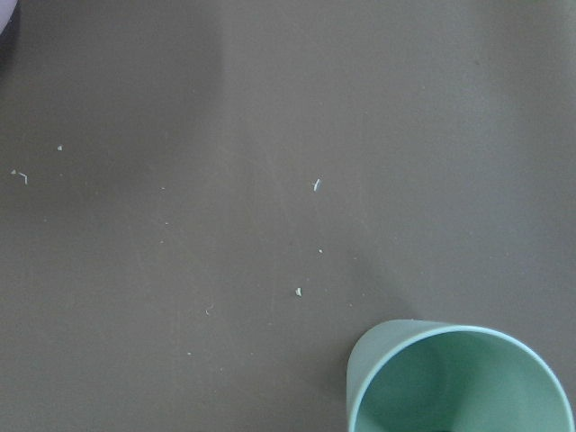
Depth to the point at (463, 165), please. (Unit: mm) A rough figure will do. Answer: 233 mm
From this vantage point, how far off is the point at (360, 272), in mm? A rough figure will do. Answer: 227 mm
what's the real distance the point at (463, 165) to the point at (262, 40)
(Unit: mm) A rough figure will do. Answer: 133 mm
